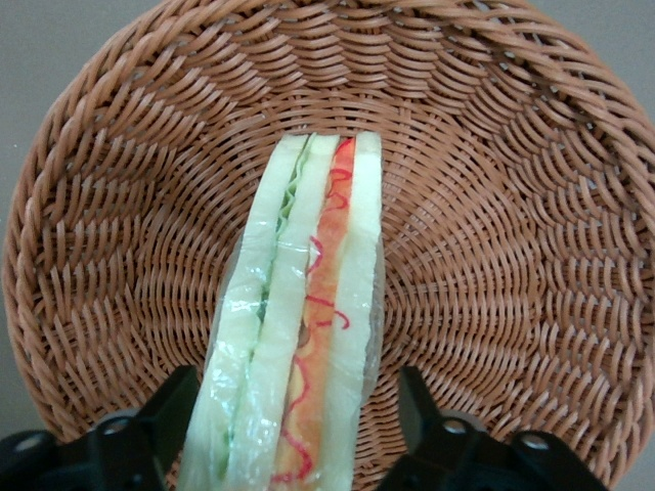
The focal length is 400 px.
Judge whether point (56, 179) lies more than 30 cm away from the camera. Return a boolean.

False

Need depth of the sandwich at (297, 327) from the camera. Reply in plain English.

The z-distance from the camera to the sandwich at (297, 327) is 12.7 cm.

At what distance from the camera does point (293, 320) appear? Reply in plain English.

The image puts point (293, 320) at a depth of 12.8 cm.

